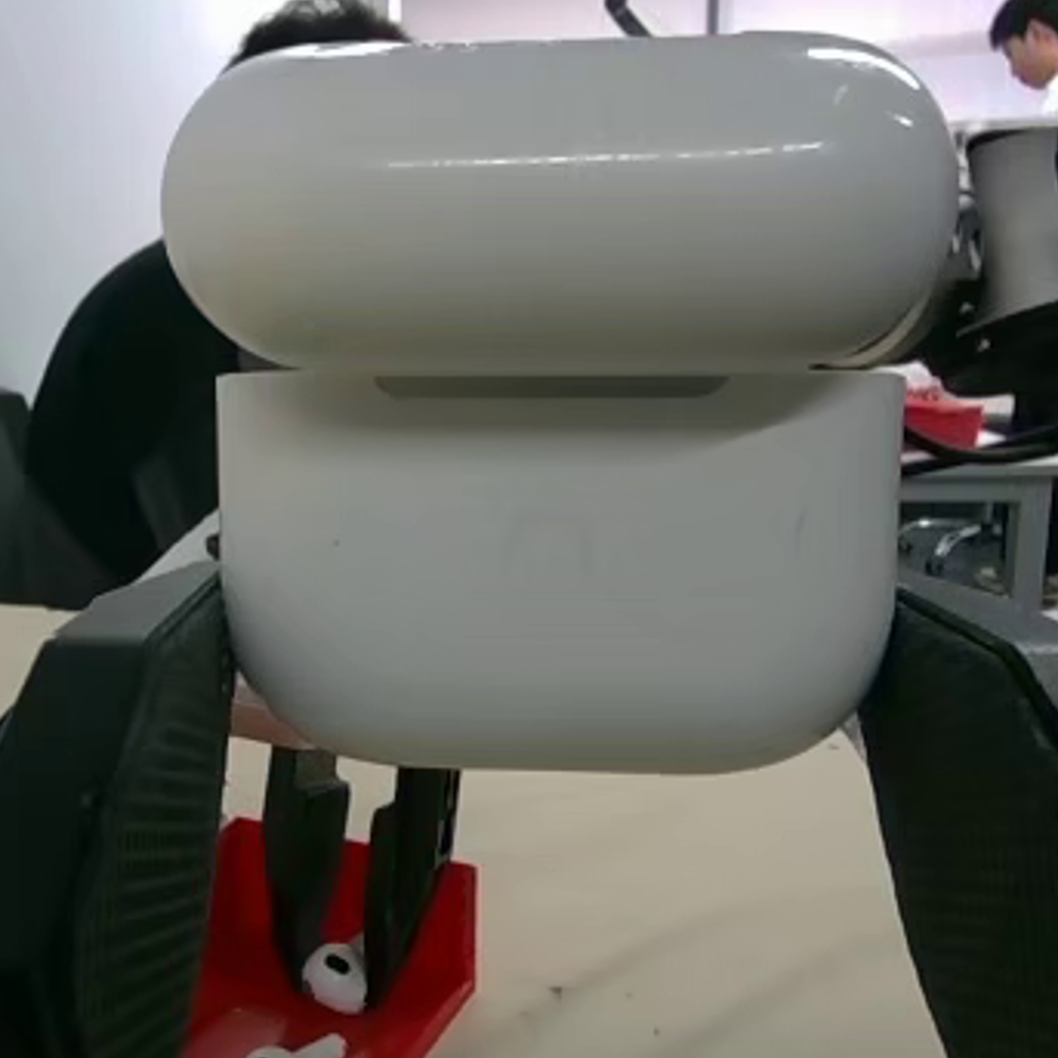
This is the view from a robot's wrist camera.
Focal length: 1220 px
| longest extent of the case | 0.050m |
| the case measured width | 0.027m |
